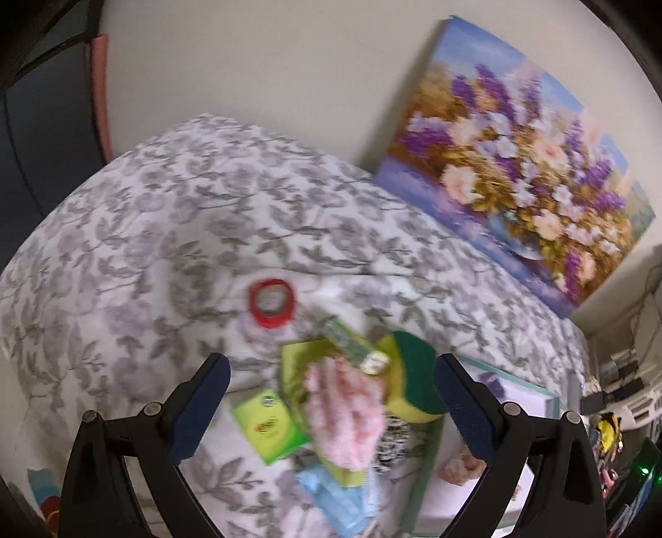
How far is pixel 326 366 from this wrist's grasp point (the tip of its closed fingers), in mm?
107

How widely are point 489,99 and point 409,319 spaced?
399mm

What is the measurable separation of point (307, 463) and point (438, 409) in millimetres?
142

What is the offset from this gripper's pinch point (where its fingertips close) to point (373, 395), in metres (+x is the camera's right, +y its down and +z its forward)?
(0.039, 0.063, 0.077)

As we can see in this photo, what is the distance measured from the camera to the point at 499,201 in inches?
15.27

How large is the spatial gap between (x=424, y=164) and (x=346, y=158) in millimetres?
186

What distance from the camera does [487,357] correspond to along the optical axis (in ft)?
1.084

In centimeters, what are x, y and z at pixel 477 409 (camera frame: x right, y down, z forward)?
(5.1, 4.3, 7.0)

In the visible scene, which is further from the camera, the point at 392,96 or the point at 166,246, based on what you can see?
the point at 392,96

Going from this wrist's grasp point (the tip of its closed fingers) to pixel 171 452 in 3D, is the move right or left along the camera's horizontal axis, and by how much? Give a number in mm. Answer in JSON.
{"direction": "left", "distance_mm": 48}

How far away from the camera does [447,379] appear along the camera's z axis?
0.312ft

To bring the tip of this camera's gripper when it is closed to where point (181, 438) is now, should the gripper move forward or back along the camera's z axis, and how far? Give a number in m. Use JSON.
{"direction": "back", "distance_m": 0.070}

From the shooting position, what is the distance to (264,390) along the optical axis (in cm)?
23.9

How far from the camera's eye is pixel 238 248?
320mm

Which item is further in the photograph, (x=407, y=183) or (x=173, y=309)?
(x=407, y=183)

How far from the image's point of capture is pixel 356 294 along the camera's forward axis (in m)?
0.329

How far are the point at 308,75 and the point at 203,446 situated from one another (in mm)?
649

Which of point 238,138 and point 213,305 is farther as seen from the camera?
point 238,138

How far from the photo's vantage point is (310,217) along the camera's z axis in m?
0.385

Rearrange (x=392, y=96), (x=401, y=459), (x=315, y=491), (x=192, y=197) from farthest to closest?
(x=392, y=96) > (x=192, y=197) > (x=401, y=459) > (x=315, y=491)

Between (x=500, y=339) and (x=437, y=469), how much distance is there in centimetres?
24.6

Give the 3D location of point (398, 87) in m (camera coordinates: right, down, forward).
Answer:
(0.132, -0.380, 0.368)

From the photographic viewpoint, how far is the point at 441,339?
0.327 meters

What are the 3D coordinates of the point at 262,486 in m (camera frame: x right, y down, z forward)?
(-0.066, 0.198, 0.184)

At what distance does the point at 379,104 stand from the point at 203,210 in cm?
39.1

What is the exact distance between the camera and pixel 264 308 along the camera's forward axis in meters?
0.286

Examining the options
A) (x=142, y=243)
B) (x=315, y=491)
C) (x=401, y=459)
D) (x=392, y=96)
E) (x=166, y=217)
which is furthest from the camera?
(x=392, y=96)
